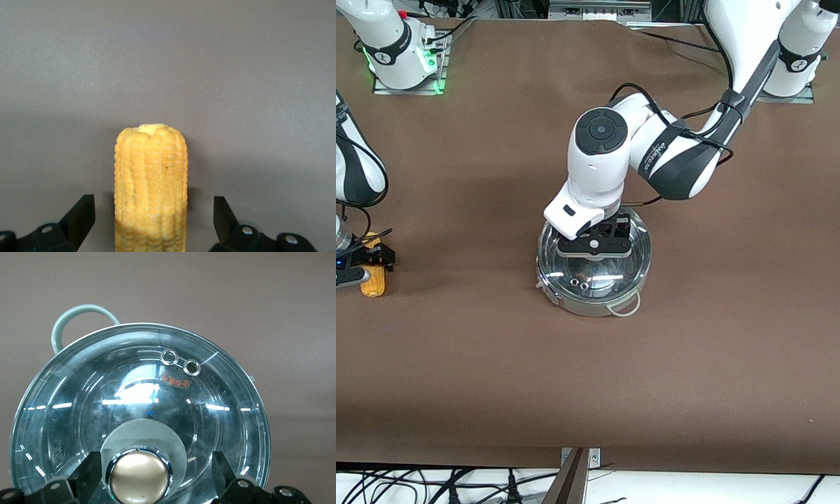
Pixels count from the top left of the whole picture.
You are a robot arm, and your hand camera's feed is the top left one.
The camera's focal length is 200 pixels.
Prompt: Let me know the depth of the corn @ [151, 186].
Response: Approximately 122mm.

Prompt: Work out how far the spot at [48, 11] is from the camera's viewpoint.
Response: Approximately 158mm.

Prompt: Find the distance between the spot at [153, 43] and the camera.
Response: Approximately 159mm.

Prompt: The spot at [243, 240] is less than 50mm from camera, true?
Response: No.

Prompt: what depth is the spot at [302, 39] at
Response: Approximately 159mm.

